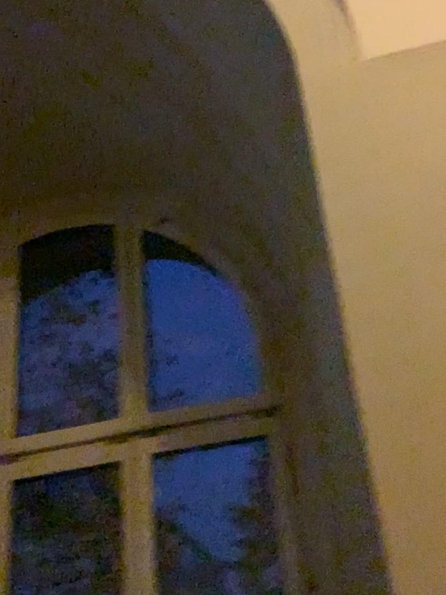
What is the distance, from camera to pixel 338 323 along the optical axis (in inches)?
67.9

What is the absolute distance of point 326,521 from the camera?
2.84 m

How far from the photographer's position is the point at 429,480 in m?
1.55

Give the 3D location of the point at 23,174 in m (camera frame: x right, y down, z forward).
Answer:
(-0.83, -0.52, 3.67)

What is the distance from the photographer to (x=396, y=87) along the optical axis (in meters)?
1.93

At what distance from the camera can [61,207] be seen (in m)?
3.74

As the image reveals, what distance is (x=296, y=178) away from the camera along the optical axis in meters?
2.30

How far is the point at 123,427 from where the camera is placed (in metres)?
3.24

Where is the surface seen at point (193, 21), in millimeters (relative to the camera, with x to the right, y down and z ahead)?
(-89, -828, 2591)

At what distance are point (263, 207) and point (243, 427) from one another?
0.79 m

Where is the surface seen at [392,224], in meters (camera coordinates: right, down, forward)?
(0.35, -0.15, 1.79)

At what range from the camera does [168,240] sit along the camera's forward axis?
3.73 m

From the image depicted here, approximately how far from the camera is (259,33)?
7.35 ft

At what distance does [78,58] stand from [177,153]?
19.7 inches
